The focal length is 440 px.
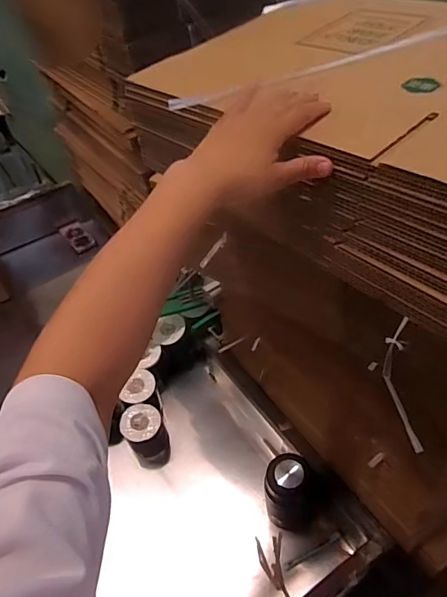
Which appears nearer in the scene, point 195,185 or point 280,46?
point 195,185

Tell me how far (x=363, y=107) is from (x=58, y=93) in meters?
0.986

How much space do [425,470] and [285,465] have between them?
10.56 inches

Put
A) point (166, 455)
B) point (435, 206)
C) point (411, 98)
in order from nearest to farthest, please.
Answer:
1. point (435, 206)
2. point (411, 98)
3. point (166, 455)

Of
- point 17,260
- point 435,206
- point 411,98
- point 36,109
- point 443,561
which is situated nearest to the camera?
point 435,206

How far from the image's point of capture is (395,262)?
41.8cm

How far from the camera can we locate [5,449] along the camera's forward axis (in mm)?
271

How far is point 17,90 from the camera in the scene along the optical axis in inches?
94.29

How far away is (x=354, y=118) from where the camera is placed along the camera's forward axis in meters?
0.446

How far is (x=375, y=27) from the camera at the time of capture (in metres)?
0.607

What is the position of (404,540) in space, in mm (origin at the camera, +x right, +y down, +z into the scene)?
(309, 414, 697)

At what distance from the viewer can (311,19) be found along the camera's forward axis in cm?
65.9

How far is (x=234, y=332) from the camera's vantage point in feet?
3.190

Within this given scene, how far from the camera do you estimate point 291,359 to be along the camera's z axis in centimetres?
83.7

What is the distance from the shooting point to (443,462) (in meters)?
0.599

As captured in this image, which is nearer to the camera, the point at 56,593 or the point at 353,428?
the point at 56,593

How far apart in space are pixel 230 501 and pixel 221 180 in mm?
881

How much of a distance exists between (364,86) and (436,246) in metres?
0.208

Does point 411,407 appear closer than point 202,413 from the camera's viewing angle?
Yes

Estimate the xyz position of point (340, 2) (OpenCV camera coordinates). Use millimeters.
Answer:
(171, -419, 683)

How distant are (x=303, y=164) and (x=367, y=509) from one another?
0.639 metres

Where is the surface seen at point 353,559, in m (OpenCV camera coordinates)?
(0.230, 0.462, 0.722)

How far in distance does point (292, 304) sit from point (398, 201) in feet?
1.276
